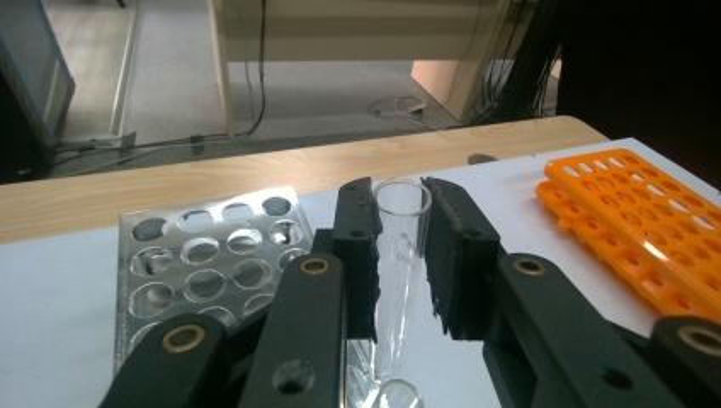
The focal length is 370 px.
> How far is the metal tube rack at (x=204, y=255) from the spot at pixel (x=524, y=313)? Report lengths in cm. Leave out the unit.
17.4
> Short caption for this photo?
Robot gripper at a clear test tube
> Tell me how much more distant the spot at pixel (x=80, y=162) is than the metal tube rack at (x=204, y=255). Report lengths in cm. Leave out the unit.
114.1
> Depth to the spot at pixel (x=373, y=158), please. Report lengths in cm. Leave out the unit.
44.5
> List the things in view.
black gripper, clear tubes, metal rack, orange rack, table, cables
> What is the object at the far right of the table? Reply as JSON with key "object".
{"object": "orange plastic tube rack"}
